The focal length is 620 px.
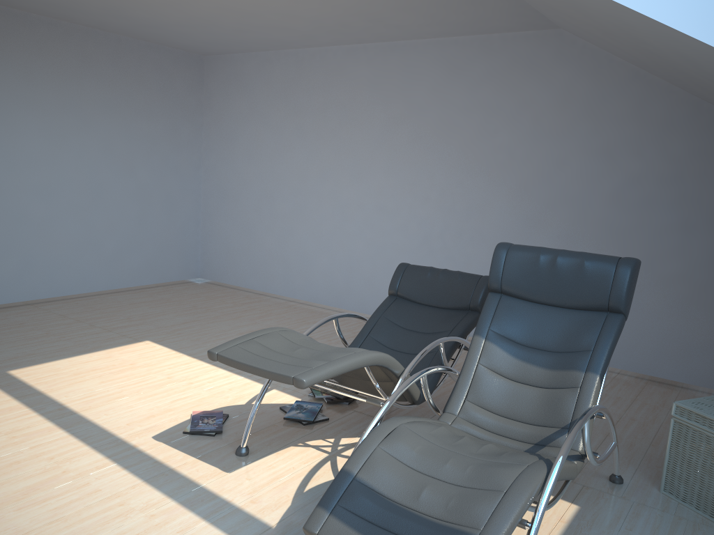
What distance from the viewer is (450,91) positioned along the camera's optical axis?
238 inches

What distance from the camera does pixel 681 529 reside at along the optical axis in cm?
295

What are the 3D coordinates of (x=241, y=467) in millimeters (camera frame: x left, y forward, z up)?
(612, 3282, -1064)

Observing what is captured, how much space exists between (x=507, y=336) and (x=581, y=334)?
368mm

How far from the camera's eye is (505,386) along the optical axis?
310 centimetres

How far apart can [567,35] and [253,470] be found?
4432 millimetres

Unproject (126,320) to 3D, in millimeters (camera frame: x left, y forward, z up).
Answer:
(2279, 6115, -521)

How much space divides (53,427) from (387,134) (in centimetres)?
426

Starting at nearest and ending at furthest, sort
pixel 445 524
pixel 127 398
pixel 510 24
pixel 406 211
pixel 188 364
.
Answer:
pixel 445 524
pixel 127 398
pixel 188 364
pixel 510 24
pixel 406 211

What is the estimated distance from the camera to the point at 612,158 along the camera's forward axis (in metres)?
5.26

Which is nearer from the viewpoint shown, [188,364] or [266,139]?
[188,364]

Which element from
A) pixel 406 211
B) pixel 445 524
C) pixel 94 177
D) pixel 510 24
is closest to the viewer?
pixel 445 524

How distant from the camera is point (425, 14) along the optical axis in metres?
5.23

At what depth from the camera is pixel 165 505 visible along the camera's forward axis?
288cm

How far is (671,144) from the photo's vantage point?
5.00 meters

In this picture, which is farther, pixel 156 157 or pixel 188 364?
pixel 156 157

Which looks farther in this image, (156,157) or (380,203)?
(156,157)

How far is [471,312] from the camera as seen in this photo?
4.08 metres

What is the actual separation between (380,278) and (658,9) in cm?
454

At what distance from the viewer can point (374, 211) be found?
667cm

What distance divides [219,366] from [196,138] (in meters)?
4.07

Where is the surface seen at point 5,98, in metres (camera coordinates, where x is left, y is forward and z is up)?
(3.42, 6.02, 1.65)

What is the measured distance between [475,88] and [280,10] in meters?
1.94
